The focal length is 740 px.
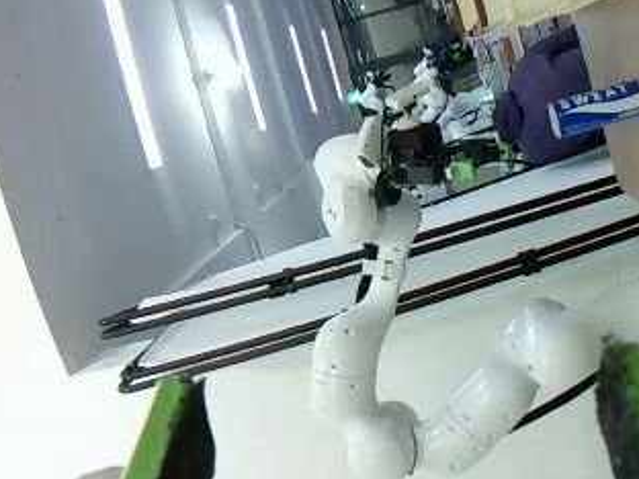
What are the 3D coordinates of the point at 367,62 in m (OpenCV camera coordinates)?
(0.427, -1.621, 6.588)

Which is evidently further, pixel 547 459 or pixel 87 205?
pixel 87 205

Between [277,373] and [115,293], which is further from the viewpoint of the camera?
[115,293]

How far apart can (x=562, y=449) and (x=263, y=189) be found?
3.269 m

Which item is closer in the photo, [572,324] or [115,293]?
[572,324]

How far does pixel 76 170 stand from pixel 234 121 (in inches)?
75.02

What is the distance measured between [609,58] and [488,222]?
2.639ft

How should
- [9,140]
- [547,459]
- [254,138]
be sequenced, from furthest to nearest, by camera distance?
[254,138], [9,140], [547,459]

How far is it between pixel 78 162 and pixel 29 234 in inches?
20.34

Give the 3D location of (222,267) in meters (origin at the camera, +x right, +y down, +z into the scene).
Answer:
(-0.526, 0.153, 3.931)

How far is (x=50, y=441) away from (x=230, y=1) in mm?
3594

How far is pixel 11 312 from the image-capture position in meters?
2.516

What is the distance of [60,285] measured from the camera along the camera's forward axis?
2.640 metres

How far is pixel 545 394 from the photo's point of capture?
1098 millimetres

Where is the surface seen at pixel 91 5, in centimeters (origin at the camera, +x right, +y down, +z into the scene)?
(-111.6, -108.8, 327.5)

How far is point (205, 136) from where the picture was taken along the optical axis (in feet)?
13.834

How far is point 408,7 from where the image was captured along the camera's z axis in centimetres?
648.6

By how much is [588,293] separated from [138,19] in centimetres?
290.2

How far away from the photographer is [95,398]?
97.36 inches

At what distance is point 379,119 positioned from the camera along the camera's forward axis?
108.8 centimetres

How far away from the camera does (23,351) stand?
254.5 centimetres

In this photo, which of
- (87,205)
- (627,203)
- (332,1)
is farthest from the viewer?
(332,1)

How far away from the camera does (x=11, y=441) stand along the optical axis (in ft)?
8.379
